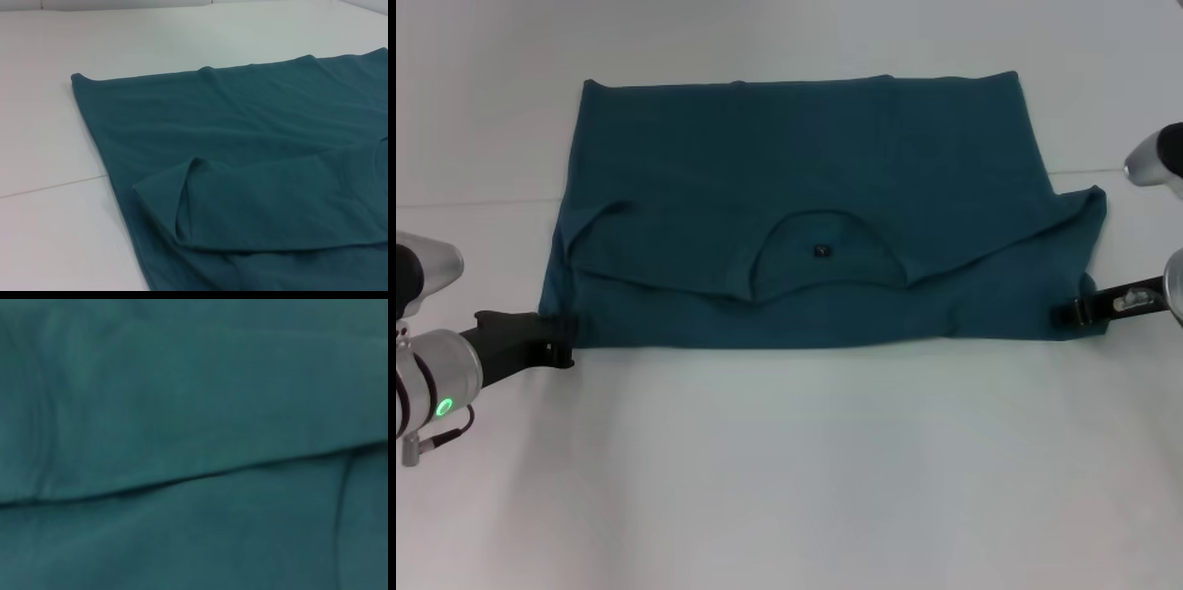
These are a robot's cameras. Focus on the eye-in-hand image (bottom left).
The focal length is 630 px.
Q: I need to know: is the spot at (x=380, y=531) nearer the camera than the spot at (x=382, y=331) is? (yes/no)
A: Yes
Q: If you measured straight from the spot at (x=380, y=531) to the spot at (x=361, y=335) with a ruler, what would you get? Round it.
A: 9 centimetres
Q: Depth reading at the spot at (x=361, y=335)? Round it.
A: 28 centimetres
